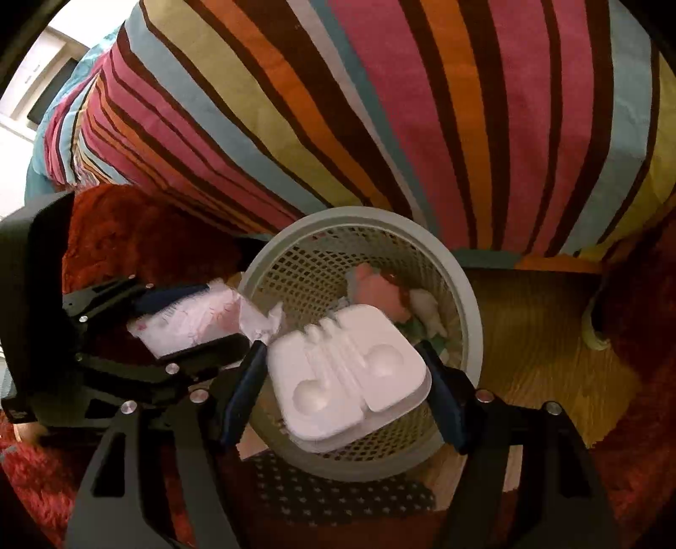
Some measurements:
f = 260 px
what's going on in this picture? a black gripper is holding a white plastic piece over a round basket on the floor, next to some striped fabric and a shaggy red rug.
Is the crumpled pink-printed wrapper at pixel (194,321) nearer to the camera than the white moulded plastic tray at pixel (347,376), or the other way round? the white moulded plastic tray
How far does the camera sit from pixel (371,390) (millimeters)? around 91 mm
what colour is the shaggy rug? dark red
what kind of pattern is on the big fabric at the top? it has stripes of different widths in lots of colours.
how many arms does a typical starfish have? most starfish have five arms, though some kinds have more.
